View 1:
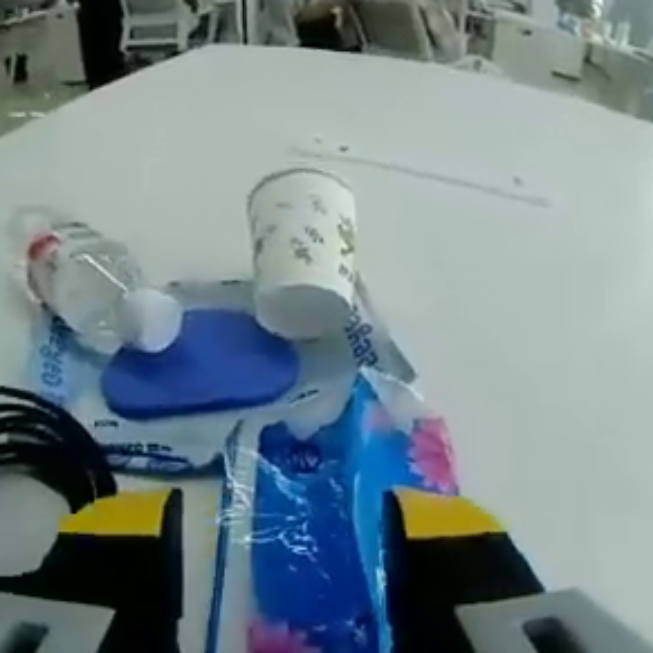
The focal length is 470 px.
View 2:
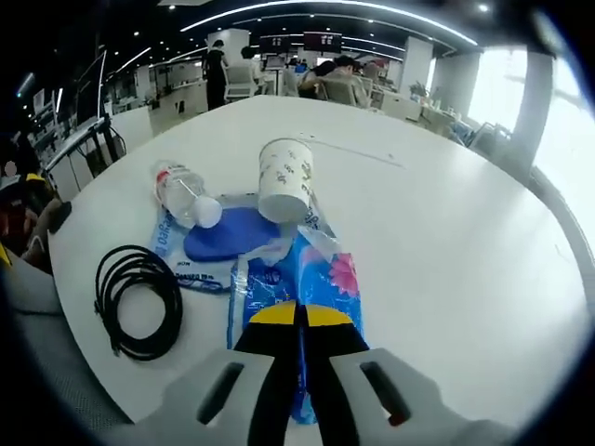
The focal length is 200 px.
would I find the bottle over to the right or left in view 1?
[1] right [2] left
2
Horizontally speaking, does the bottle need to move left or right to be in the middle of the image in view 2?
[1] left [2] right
2
